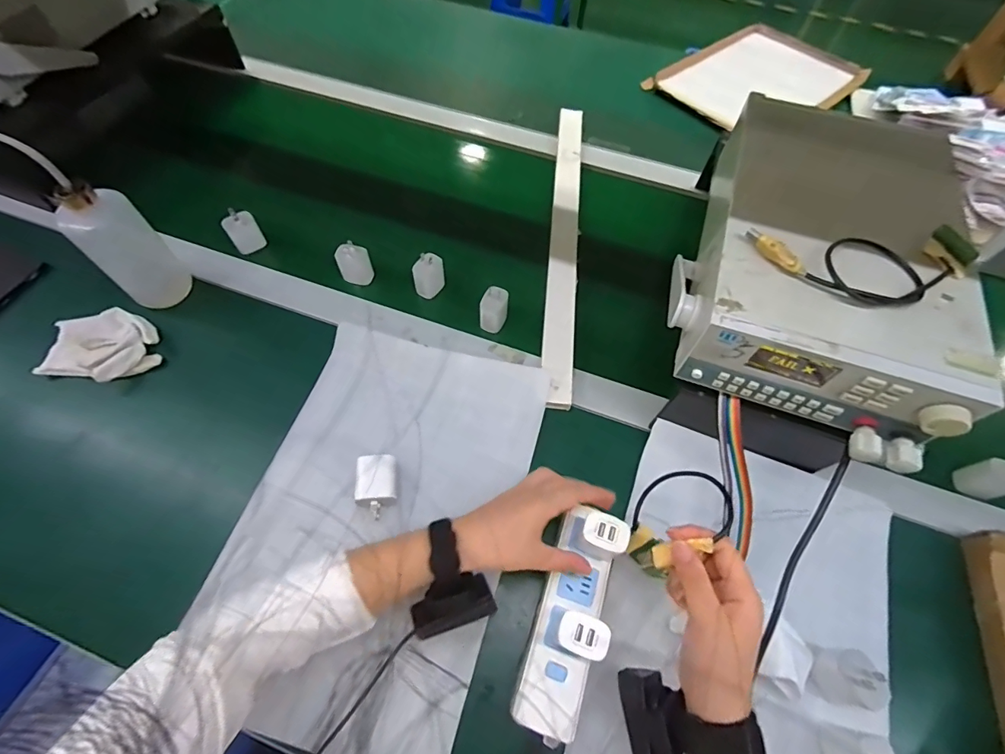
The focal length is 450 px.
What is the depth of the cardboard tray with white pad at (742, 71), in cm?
92.5
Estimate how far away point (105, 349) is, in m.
0.54
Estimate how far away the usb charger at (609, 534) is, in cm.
42.3
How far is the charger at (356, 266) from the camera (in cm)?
62.8
